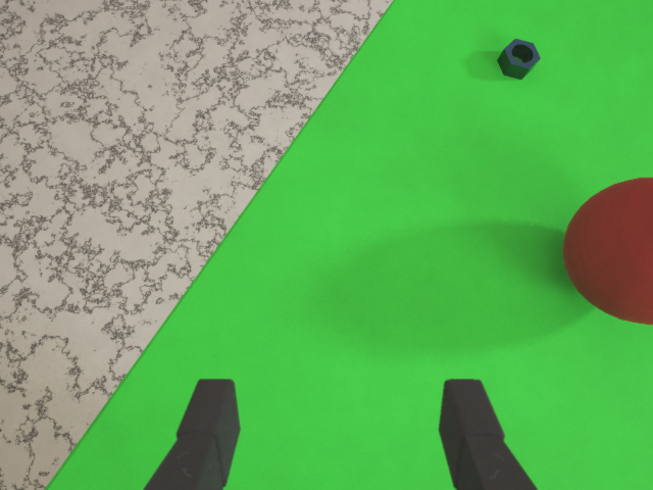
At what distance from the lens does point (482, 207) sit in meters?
0.238

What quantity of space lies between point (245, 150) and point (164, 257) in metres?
0.358

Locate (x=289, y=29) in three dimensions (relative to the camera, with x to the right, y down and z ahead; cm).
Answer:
(-11.3, -65.4, 132.7)

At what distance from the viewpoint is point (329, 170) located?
0.783 feet

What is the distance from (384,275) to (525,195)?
9.3 cm

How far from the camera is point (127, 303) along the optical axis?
3.473ft

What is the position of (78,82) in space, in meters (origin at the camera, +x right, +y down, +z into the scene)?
(-0.696, -0.456, 1.228)

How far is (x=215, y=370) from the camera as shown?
205mm

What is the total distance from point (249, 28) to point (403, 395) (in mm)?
1354

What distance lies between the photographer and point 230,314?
21.3cm

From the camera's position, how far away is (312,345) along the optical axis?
211 mm

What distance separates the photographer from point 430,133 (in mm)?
250

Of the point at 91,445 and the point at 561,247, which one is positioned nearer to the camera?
the point at 91,445

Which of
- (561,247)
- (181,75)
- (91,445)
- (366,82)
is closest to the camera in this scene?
(91,445)

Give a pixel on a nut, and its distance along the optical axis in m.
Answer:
(521, 53), 0.265 m

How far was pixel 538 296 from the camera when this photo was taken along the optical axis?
225 millimetres

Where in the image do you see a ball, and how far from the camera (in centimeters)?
(614, 250), 18.0 centimeters

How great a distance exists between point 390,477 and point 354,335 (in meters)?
0.064

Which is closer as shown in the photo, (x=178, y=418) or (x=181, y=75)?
(x=178, y=418)
